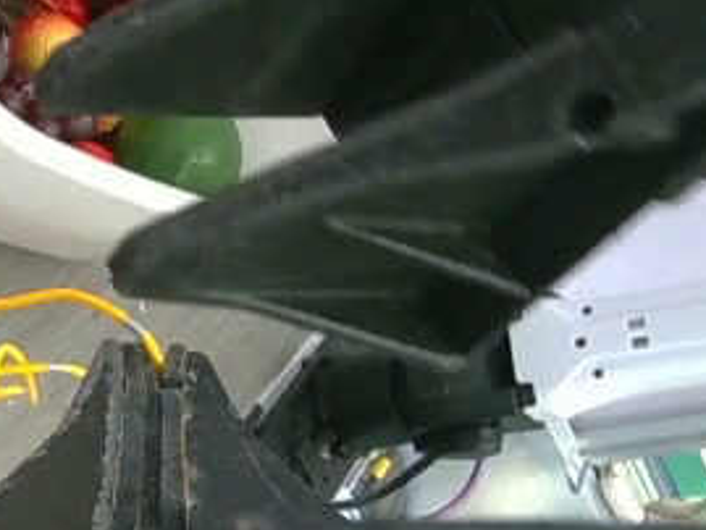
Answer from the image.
Find the difference in distance from the camera, the surface at (x=670, y=303) versus the surface at (x=300, y=289). Round it.
Answer: 0.37 m
Find the difference in distance from the camera, the surface at (x=518, y=247) versus the surface at (x=492, y=80). Round it.
Answer: 0.03 m
Find the difference in distance from the camera, the surface at (x=555, y=470) versus the surface at (x=526, y=69). Round it.
Answer: 0.77 m
Estimate depth: the surface at (x=345, y=261). Round it.
Answer: 0.19 m
